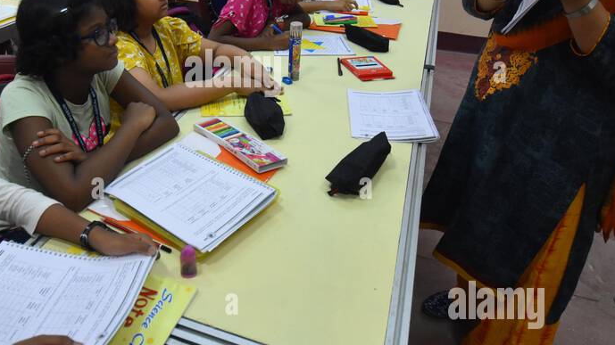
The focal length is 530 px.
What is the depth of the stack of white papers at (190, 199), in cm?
120.7
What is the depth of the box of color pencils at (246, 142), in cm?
145.0
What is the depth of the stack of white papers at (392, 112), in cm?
166.9
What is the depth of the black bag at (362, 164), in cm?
130.4
